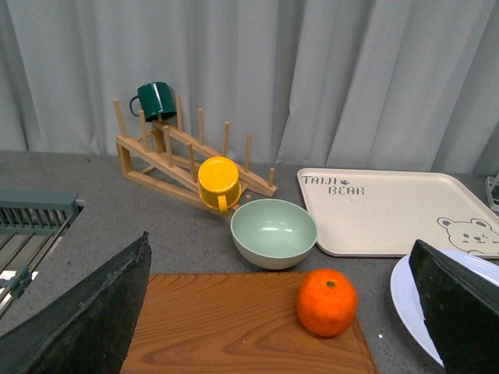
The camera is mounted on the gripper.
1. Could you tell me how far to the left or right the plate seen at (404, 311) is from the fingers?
19.0 cm right
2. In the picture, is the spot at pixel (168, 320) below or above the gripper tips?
below
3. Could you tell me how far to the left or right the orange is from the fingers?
8.0 cm right
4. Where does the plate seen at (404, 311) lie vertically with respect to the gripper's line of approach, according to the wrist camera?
26.5 cm down
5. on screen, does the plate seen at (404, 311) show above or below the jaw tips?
below
